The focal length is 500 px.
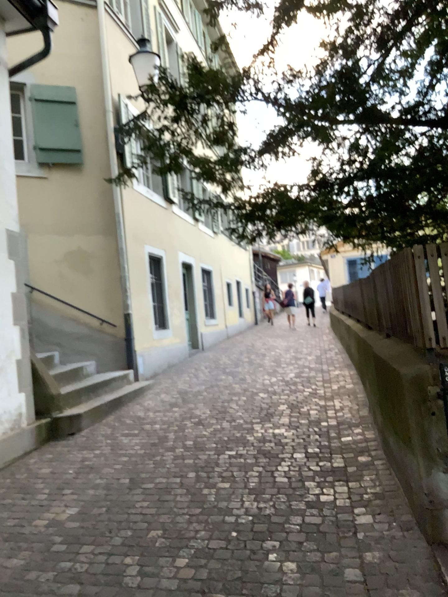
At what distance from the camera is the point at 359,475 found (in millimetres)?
3529

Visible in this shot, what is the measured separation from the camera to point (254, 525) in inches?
118

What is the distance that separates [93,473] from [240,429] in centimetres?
152

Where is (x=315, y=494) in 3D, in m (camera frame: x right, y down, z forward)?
(0.61, 1.35, 3.33)

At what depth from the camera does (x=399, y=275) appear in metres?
2.99

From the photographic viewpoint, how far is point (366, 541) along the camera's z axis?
106 inches

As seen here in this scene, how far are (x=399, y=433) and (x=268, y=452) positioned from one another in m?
1.55

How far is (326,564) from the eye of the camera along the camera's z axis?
2539 millimetres

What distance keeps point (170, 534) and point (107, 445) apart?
183 centimetres

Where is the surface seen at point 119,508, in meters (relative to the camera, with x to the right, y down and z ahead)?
(-0.70, 1.45, 3.35)

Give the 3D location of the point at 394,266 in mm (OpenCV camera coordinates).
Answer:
(1021, -156, 2980)

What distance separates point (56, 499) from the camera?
3553 mm

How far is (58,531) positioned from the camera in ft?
10.1

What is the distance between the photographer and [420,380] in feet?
8.79

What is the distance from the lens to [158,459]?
13.8 feet
